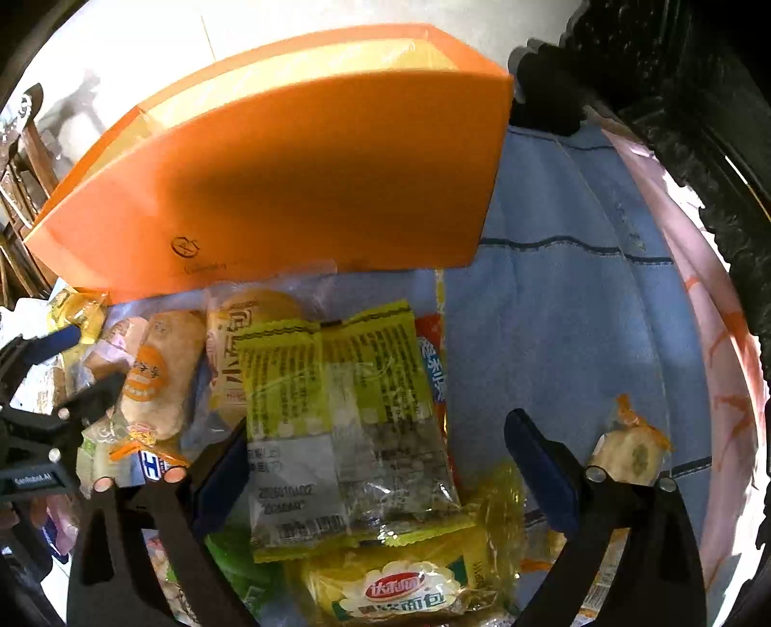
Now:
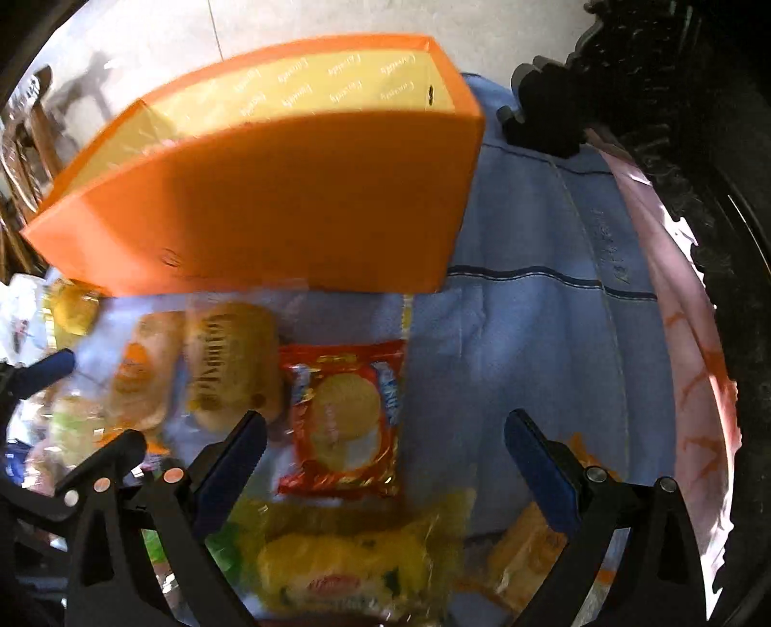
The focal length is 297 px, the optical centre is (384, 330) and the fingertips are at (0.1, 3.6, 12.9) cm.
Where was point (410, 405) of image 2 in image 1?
[454, 378]
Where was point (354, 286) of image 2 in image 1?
[383, 264]
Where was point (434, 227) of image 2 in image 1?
[464, 194]
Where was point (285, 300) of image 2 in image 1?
[312, 284]
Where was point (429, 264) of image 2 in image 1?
[460, 236]
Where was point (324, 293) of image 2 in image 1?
[353, 274]
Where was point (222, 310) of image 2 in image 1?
[245, 297]
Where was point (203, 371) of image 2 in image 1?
[226, 364]
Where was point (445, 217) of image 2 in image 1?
[473, 182]
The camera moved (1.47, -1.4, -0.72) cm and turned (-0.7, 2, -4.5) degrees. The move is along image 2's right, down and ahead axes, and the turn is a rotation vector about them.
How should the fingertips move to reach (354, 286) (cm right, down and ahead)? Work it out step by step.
Match in image 1: (383, 264)
Lens distortion: small
Corrected for the turn = (383, 264) rotated by (0.7, -2, 4.5) degrees = (378, 260)
Disparity in y = 260 - 286 = -26 px
Pixels from centre = 260 - 330 = -70 px
Depth = (focal length * move down - pixels from centre * move ahead) / disparity = (297 * (-1.4) - (-70) * (-0.72)) / (-26) = (-415.8 - 50.4) / (-26) = -466.2 / (-26) = 17.9 cm
Right of the camera = (x - centre x) * depth / focal length = (354 - 384) * 17.9 / 297 = -1.8 cm
Down from the camera = (y - centre y) * depth / focal length = (286 - 330) * 17.9 / 297 = -2.7 cm
From the fingertips = (right, down, depth) - fingertips = (-1.8, -2.7, 17.9) - (0.1, 3.6, 12.9) = (-1.9, -6.3, 5.0) cm
If I closed now, would that point be between the fingertips? no
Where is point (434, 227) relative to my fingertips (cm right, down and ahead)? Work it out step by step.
Match in image 1: (464, 194)
Lens distortion: too large to triangulate
Depth by eye ≈ 12.6 cm
Right of the camera ≈ 2.3 cm
Down from the camera ≈ -4.6 cm
From the fingertips = (right, down, depth) - fingertips = (2.3, -4.6, 12.6) - (0.1, 3.6, 12.9) = (2.2, -8.2, -0.3) cm
If I closed now, would that point be between the fingertips? no
